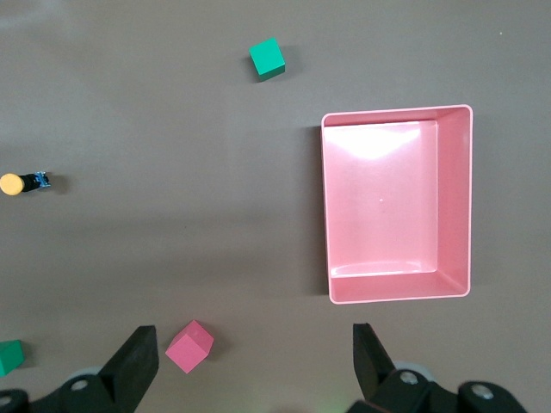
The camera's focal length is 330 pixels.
<question>What's the grasp width for the green cube at (266, 58) in inches? No need to be exact.</question>
<answer>2</answer>
<question>the depth at the green cube at (266, 58) in inches? No need to be exact.</question>
<answer>22</answer>
<question>If I'm looking through this camera, how far away is the pink bin at (397, 203) in inches? No need to be exact.</question>
<answer>26</answer>
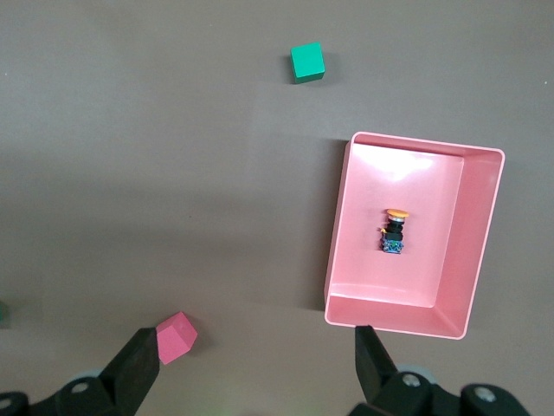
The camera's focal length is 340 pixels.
<question>the depth at the bin at (337, 238) in inches? No need to be exact.</question>
<answer>22</answer>
<question>If I'm looking through this camera, how far away is the green cube at (306, 62) in inches? No need to be exact.</question>
<answer>22</answer>
